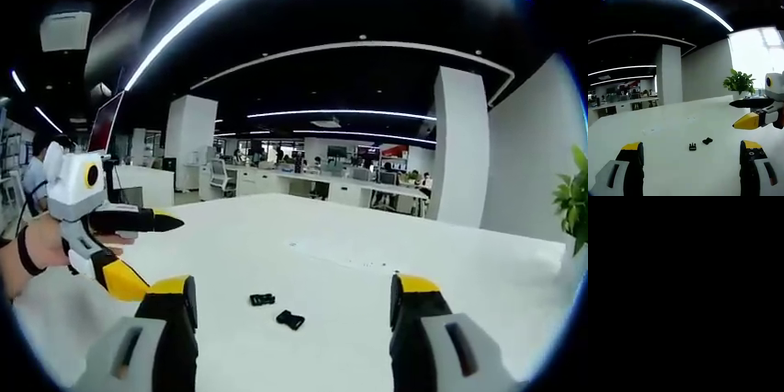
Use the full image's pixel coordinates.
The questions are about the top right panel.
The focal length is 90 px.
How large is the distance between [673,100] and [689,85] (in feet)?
4.757

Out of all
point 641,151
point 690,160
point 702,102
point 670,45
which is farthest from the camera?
point 670,45

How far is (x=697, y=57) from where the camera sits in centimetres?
333.8

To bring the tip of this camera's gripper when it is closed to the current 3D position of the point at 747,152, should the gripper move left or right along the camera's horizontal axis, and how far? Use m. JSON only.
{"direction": "right", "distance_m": 0.061}

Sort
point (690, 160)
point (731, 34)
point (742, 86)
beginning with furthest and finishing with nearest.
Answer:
point (731, 34) → point (742, 86) → point (690, 160)

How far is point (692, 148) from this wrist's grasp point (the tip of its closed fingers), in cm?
11.0

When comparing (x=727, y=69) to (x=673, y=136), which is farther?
(x=727, y=69)

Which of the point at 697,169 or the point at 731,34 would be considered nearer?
the point at 697,169

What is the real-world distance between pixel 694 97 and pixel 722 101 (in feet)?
8.905

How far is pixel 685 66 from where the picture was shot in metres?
4.060

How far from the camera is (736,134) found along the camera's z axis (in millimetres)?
241

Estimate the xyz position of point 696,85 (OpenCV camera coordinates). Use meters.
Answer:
(0.440, -0.511, 3.499)

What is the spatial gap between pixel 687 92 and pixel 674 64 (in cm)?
160.0

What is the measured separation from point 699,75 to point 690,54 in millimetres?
1201

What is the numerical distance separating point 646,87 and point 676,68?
118.75 inches

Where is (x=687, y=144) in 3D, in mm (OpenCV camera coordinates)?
(4, 135, 227)

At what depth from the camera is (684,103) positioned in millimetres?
996

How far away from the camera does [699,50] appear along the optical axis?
3194mm

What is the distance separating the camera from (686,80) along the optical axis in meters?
4.056

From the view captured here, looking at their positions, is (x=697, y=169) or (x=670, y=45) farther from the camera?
(x=670, y=45)

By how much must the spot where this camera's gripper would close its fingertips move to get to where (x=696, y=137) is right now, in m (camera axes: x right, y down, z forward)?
(0.030, 0.074, 0.140)

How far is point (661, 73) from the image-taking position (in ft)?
8.307

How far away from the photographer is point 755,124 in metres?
0.096

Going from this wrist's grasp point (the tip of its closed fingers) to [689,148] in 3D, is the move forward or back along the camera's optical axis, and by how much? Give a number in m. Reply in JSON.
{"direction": "forward", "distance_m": 0.078}

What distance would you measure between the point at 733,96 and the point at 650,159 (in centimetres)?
90.7

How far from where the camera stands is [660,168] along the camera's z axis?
0.130 m

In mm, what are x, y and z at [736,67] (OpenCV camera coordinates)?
(1433, -916, 2088)
